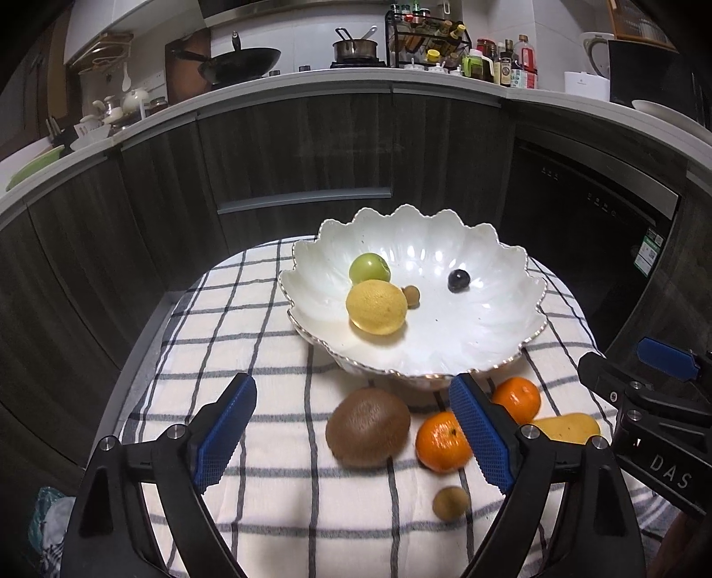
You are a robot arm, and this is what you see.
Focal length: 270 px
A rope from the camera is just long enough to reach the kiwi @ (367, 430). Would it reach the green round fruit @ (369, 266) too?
No
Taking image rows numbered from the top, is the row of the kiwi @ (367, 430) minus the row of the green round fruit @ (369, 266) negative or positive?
Positive
